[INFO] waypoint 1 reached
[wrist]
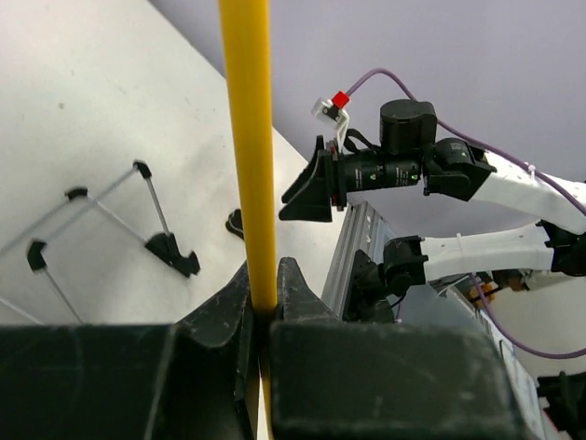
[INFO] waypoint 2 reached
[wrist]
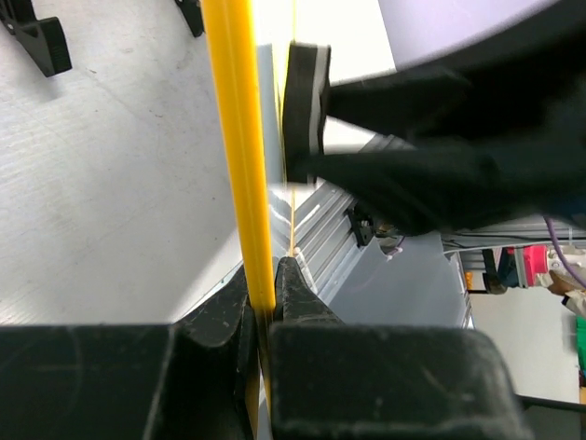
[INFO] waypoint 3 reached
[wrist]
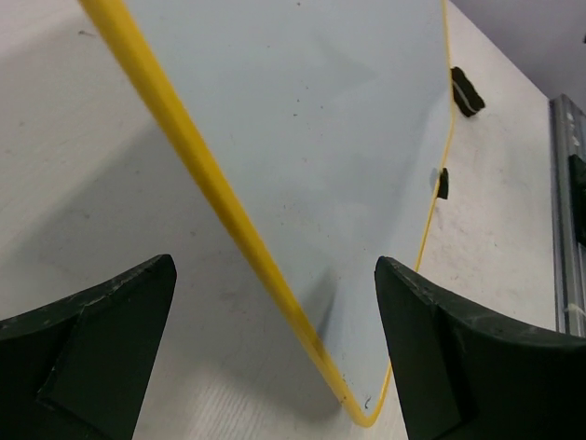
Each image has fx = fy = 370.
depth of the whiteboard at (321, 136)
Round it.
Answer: about 0.16 metres
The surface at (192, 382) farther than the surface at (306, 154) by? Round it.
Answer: about 0.05 metres
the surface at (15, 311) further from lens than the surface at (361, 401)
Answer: nope
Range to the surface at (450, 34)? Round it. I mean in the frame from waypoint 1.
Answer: about 0.70 metres
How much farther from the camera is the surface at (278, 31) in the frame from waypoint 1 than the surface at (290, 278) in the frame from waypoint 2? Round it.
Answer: 0.65 metres
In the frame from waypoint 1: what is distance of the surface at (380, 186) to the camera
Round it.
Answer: about 0.53 metres
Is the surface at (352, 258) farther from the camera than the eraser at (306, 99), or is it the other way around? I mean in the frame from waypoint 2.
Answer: the surface at (352, 258)
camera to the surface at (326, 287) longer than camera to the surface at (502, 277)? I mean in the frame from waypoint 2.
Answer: nope
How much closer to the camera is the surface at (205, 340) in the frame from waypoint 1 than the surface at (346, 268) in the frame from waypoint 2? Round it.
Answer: 0.46 metres
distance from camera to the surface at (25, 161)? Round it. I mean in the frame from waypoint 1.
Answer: about 0.41 metres
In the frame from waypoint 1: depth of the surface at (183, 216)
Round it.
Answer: about 0.52 metres
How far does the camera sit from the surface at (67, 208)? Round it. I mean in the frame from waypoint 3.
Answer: about 0.20 metres
